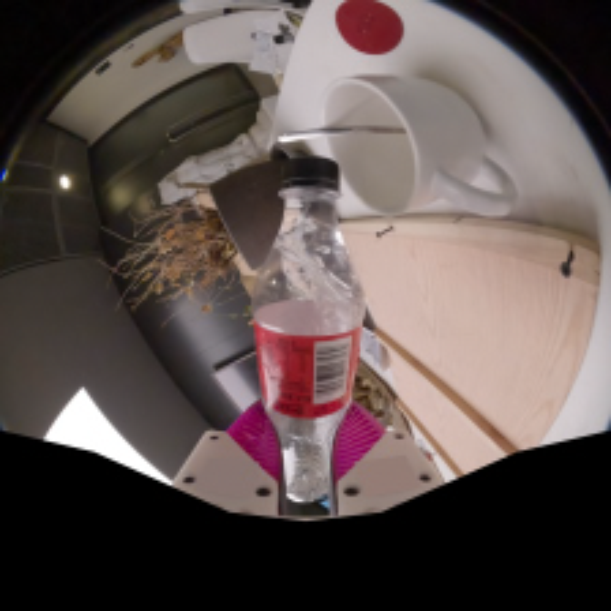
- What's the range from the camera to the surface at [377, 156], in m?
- About 0.148 metres.
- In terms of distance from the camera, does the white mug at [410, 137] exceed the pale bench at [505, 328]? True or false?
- False.
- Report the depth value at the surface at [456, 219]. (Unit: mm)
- Maybe 157 millimetres.
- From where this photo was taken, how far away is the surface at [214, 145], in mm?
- It's about 2290 millimetres away.
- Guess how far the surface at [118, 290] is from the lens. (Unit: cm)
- Its depth is about 223.1 centimetres.
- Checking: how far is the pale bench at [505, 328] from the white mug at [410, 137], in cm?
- It comes to 18.5 centimetres.
